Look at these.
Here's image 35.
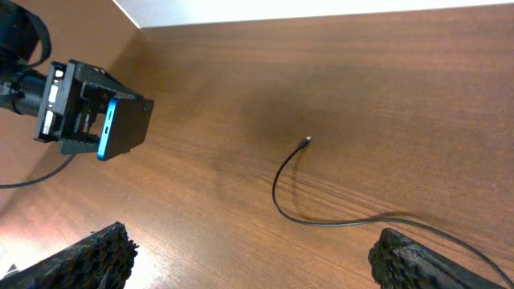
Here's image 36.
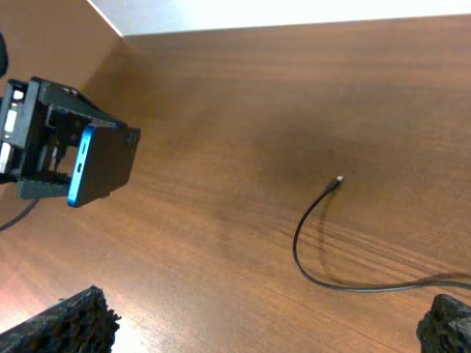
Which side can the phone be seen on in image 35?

left

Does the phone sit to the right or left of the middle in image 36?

left

